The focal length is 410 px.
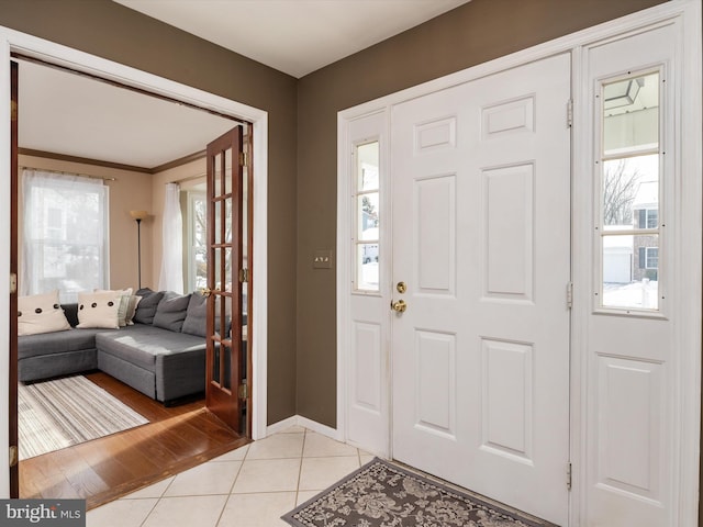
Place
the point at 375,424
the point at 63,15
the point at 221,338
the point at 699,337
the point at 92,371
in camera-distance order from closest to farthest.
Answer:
1. the point at 699,337
2. the point at 63,15
3. the point at 375,424
4. the point at 221,338
5. the point at 92,371

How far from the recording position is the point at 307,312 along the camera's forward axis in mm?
2939

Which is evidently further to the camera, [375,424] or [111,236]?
[111,236]

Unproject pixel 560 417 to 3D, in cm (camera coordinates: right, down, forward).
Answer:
(93, 69, 183)

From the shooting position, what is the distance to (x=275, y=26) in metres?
2.32

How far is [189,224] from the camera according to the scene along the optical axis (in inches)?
231

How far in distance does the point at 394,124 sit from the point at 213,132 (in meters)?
2.69

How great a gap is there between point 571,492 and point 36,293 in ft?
19.2

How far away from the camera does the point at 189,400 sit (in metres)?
3.58

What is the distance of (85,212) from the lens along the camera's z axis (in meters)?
5.49

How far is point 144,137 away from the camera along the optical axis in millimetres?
4609

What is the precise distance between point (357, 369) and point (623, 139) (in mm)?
1874

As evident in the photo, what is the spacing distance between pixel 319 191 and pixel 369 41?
0.98 meters

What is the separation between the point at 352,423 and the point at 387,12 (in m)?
2.43

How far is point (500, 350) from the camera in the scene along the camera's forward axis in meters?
2.01

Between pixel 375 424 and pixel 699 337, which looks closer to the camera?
pixel 699 337

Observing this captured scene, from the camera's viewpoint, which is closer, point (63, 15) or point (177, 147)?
point (63, 15)

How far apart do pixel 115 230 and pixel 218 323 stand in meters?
3.56

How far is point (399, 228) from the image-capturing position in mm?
2396

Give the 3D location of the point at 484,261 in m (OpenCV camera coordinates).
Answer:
(0.67, -0.01, 2.05)

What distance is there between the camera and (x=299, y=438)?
9.12 ft

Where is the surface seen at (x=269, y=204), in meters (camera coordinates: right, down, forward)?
(-0.56, -0.40, 2.82)

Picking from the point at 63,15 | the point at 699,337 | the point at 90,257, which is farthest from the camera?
the point at 90,257
